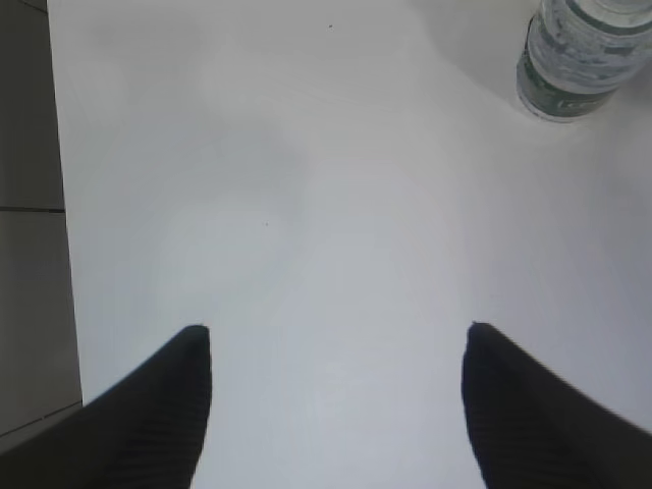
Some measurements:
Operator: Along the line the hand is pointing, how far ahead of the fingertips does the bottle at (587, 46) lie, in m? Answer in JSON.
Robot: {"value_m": 0.137}
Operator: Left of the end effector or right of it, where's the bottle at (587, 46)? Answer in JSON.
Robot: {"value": "right"}
